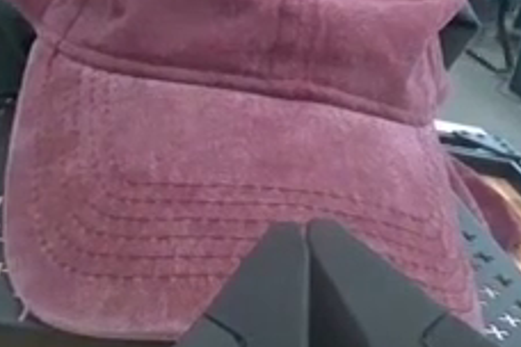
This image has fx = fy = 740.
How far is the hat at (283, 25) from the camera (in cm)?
23.8
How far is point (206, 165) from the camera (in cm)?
18.9
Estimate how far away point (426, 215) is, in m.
0.200
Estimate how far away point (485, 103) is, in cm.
492.0
